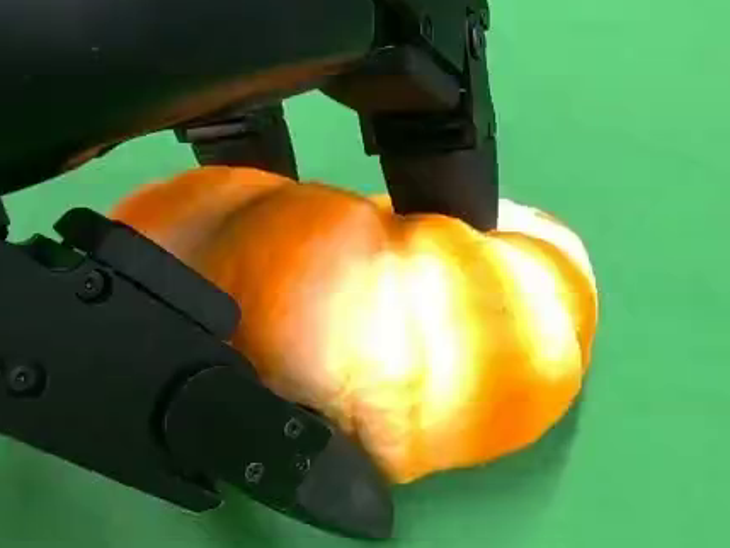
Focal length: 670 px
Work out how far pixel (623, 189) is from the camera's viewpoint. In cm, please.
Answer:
22.0 cm
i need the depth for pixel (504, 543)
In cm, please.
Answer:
13.7 cm
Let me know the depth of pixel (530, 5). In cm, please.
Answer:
32.5 cm
